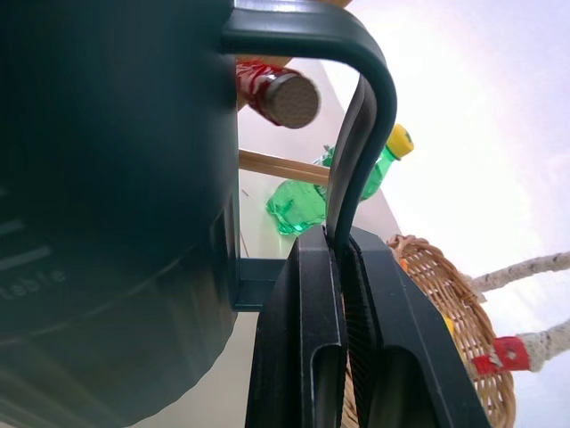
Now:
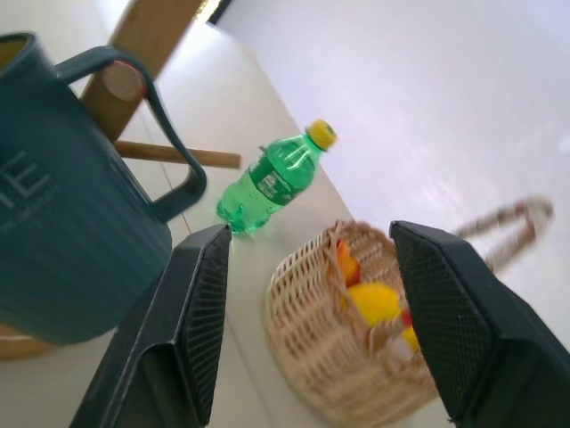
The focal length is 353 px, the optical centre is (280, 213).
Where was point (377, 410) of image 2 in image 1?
out of view
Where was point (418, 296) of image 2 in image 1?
on the gripper
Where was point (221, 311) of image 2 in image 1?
on the gripper
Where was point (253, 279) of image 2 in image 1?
hidden
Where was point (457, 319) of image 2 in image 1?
on the gripper
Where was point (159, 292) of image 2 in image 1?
on the gripper
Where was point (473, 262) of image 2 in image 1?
on the gripper
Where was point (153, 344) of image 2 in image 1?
on the gripper
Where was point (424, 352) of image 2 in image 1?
on the gripper
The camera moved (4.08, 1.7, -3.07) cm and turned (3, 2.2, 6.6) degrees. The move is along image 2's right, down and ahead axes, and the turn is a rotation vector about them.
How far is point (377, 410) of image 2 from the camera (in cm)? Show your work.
Match in image 1: out of view, so can't triangulate
Estimated depth ≈ 29.7 cm
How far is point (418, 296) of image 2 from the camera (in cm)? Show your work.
Match in image 1: it moves with the camera, so can't triangulate
Estimated depth ≈ 8.7 cm
